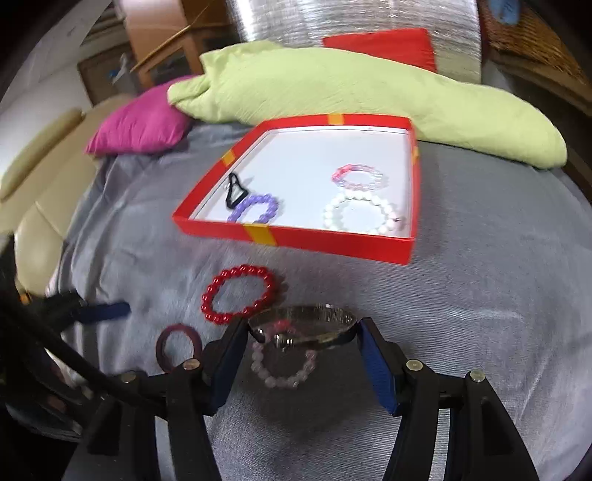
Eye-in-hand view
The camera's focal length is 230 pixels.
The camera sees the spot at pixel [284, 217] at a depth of 22.7 centimeters.
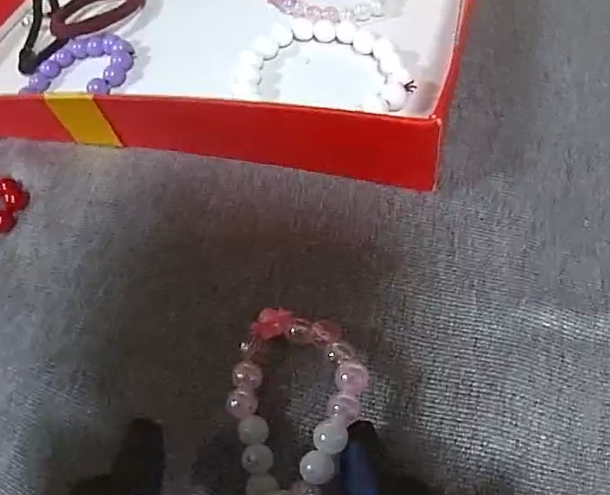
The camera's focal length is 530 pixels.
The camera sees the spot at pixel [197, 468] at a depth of 12.6 centimeters.
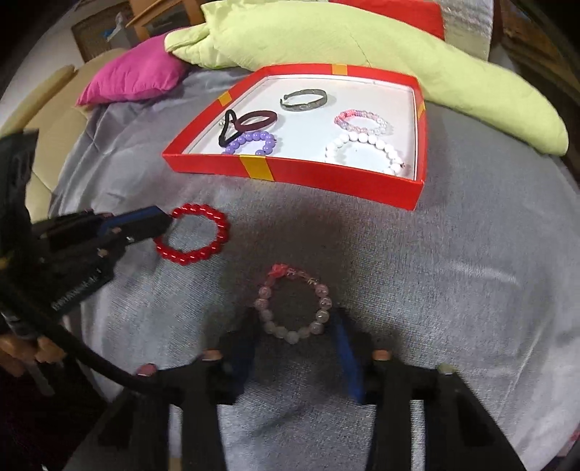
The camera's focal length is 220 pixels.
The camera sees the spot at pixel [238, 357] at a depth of 8.2 centimeters.
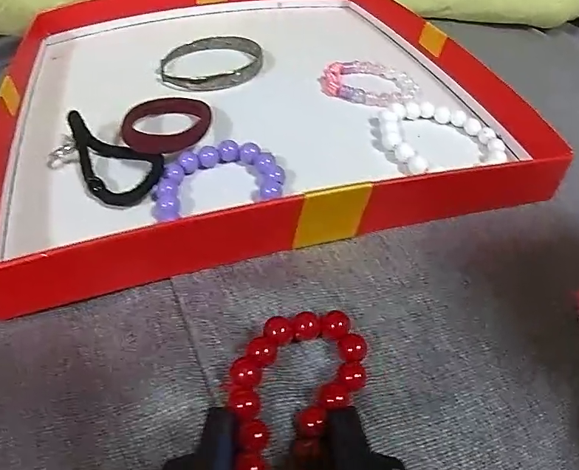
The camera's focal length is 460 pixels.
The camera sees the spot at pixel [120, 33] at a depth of 30.7 centimeters.
